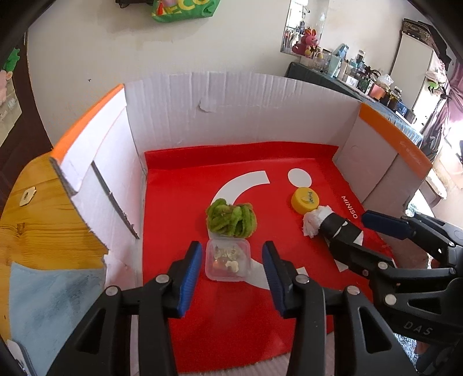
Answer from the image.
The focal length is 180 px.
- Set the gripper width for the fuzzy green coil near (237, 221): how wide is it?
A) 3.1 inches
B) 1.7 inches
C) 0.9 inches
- C) 0.9 inches
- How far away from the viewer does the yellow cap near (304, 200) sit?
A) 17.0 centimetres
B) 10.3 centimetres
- A) 17.0 centimetres
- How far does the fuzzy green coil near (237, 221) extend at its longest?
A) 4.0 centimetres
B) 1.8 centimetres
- A) 4.0 centimetres
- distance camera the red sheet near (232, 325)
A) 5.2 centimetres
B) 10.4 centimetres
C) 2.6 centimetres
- B) 10.4 centimetres
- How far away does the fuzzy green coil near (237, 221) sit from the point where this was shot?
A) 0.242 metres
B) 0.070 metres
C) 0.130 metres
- C) 0.130 metres
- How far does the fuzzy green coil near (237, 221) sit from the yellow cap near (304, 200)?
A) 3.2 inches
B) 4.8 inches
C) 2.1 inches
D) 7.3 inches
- A) 3.2 inches
